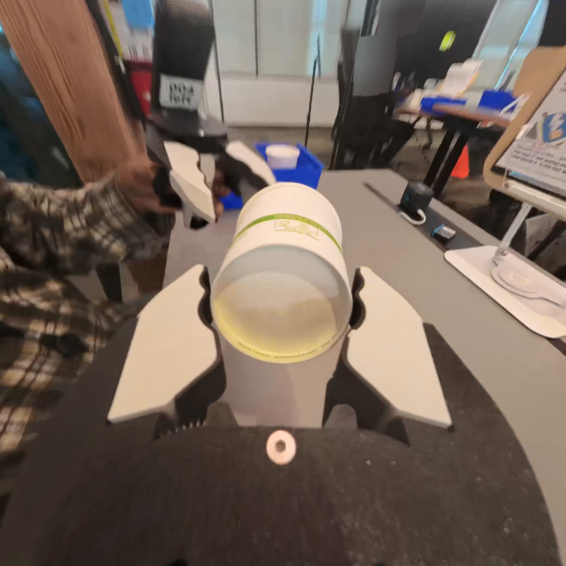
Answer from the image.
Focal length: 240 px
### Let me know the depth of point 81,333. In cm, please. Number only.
33.7

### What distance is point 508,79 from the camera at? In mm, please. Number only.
3141

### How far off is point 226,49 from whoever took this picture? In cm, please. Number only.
386.1

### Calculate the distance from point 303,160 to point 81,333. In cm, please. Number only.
66.0

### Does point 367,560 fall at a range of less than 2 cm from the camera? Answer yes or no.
No

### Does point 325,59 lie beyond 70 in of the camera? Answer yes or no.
Yes

